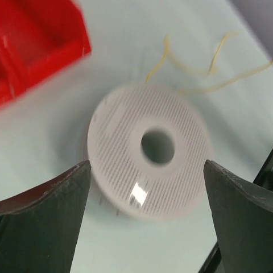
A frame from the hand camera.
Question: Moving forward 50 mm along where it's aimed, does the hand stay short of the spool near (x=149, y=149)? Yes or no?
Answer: Yes.

